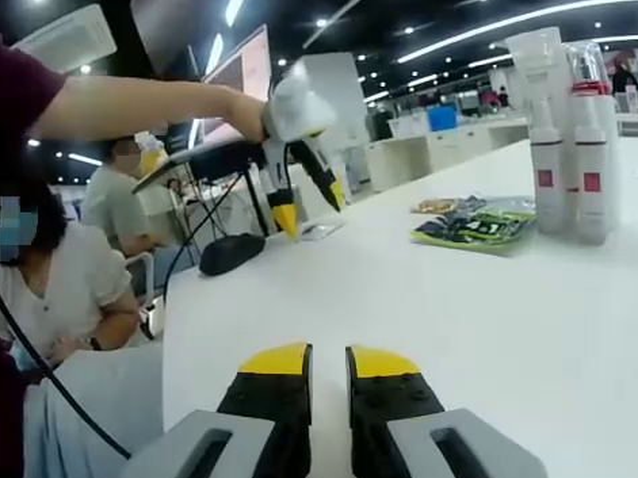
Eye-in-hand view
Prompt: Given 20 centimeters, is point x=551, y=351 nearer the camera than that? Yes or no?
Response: yes

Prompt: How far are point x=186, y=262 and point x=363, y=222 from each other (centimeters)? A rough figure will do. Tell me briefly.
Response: About 107 centimeters.

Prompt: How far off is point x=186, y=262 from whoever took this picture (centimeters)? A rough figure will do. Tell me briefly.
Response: Close to 121 centimeters.

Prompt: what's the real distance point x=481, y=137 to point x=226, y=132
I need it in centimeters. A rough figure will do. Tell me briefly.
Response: Somewhere around 238 centimeters.

